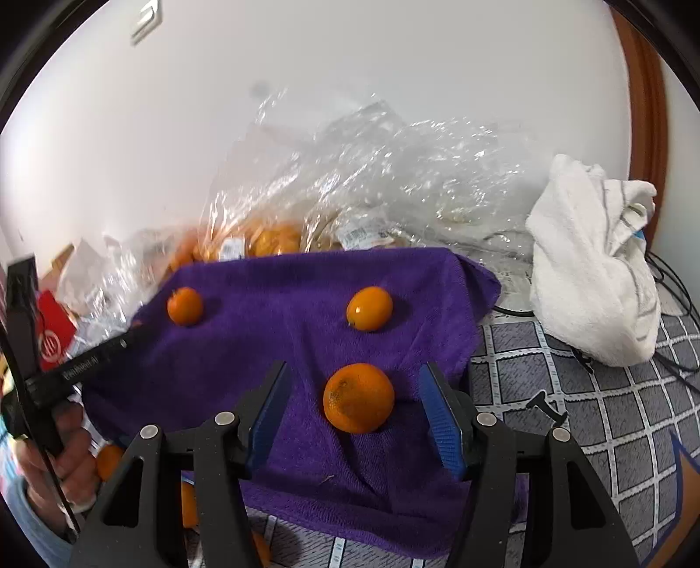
Q1. What's the z-distance of the small oval orange fruit near [370, 308] from the camera?
A1. 19.4 cm

Q2. Before the grasp: does the small oval orange fruit near [370, 308] fit within a 2 cm grip aperture? Write 1 for yes and 0 for no.
A2. 0

Q3. Report the depth value at the towel near [263, 341].
A3. 21.9 cm

